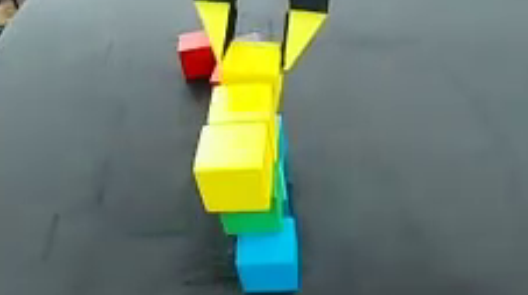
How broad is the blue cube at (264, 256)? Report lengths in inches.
Just about 1.2 inches.

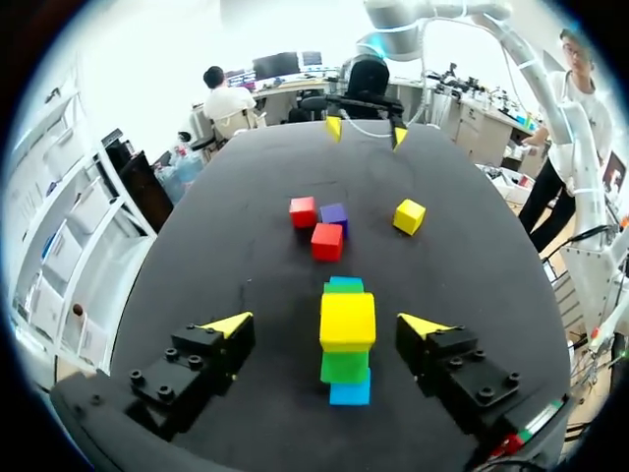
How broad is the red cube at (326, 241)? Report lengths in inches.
Just about 1.3 inches.

